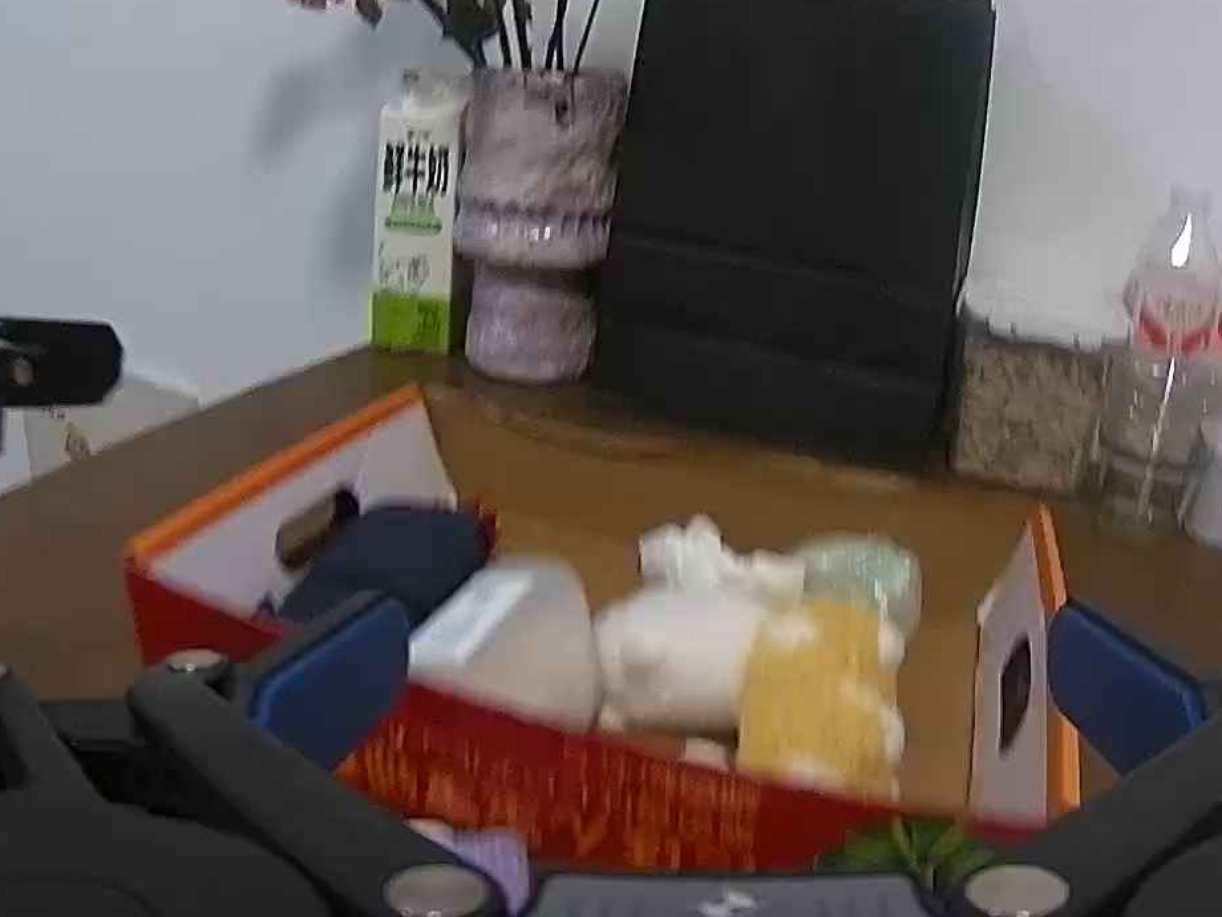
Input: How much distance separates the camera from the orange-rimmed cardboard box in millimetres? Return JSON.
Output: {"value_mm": 271}
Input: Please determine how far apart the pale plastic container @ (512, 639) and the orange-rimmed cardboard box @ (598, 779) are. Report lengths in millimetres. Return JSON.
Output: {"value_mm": 61}
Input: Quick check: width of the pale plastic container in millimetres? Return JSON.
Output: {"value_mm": 58}
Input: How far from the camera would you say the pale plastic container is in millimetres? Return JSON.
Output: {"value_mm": 312}
